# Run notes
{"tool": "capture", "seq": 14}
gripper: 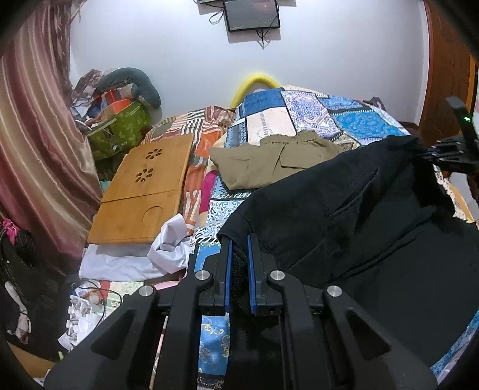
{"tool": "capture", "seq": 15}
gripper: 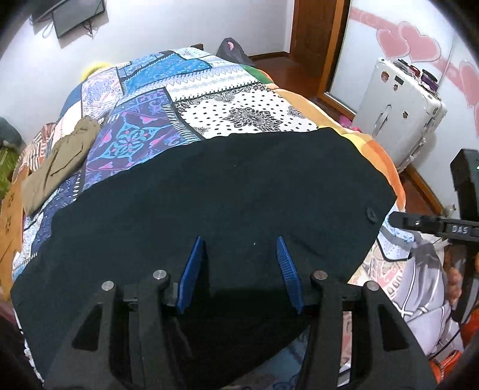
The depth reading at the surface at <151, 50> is 1050 millimeters.
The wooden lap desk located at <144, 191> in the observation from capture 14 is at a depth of 527 millimeters.
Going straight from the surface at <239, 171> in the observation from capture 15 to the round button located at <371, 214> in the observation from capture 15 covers 140 millimeters.
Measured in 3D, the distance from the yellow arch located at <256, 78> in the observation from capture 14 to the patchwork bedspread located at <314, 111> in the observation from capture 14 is 945 millimeters.
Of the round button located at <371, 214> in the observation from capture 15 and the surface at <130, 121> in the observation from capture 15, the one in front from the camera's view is the round button located at <371, 214> in the observation from capture 15.
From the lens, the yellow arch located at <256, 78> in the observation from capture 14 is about 1306 millimeters away.
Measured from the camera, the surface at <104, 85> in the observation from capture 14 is 1031 millimeters away.
